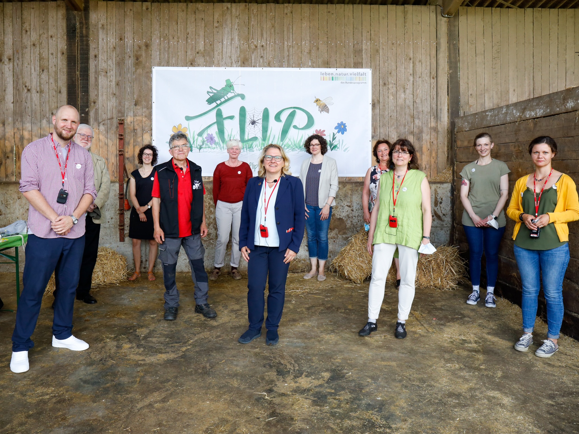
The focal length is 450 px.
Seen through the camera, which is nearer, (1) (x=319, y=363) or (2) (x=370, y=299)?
(1) (x=319, y=363)

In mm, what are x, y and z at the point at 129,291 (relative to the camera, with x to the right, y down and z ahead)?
(-1684, 782, 4736)

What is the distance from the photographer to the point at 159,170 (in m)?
3.68

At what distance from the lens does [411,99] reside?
5.89 meters

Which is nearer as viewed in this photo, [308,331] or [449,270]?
[308,331]

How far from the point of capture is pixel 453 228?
580 centimetres

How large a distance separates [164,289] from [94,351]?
5.50ft

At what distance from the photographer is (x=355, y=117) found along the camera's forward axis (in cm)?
581

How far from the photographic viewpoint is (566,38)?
5.97 meters

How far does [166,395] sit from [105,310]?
6.08 ft

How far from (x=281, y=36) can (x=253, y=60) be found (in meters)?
0.47

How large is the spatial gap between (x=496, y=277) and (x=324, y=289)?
1.76 m

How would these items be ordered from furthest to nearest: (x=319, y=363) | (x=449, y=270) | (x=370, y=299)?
(x=449, y=270), (x=370, y=299), (x=319, y=363)

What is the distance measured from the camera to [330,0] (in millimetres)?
5716

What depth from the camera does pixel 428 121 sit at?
232 inches

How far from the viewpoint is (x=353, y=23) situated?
19.0 ft

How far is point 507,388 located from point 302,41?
463 centimetres

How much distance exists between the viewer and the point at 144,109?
5636 mm

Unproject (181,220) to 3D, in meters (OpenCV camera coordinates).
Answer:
(-0.89, 0.03, 3.71)

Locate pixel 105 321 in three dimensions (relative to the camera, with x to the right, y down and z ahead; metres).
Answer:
(-1.53, 0.87, 3.75)

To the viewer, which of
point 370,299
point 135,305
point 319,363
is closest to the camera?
point 319,363

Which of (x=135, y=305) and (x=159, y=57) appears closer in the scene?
(x=135, y=305)

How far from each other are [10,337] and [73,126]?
1.69 m
